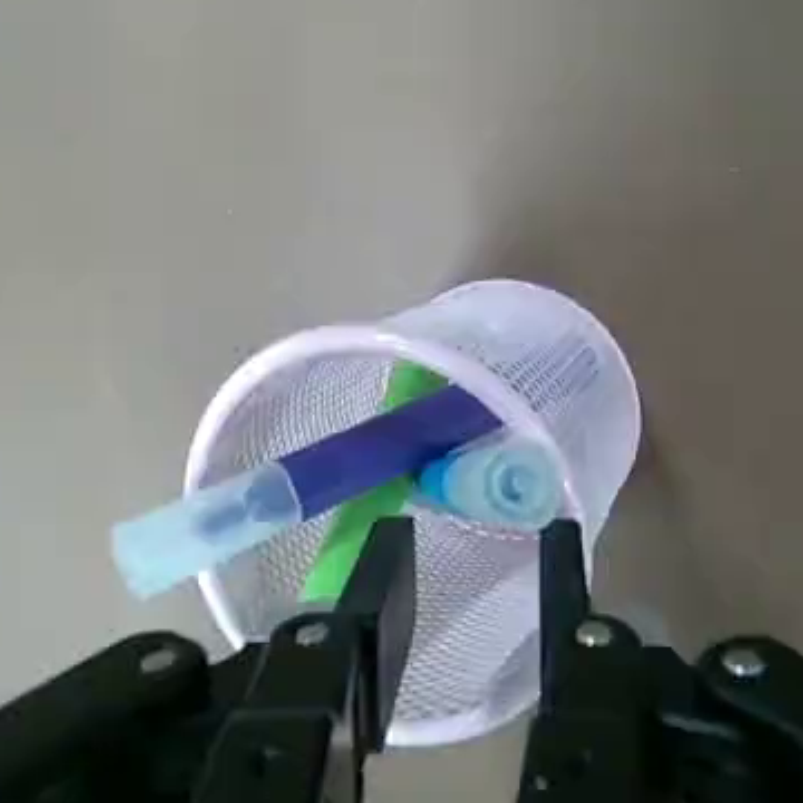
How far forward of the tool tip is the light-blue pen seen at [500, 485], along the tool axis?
3.2 cm
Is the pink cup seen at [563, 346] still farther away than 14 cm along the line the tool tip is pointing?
No
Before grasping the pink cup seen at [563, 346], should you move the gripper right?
Yes
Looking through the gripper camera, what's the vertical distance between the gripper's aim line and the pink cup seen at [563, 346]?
Up 2.6 cm
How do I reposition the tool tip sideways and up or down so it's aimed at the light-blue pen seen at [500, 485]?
Right 0.3 cm; up 0.3 cm
